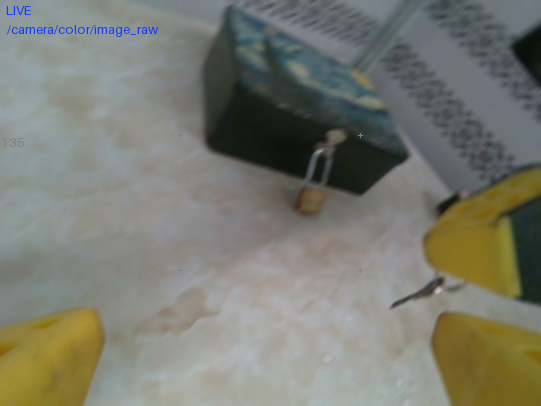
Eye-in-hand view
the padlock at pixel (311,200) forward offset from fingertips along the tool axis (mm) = 268
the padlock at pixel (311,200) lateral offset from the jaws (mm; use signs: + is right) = +49
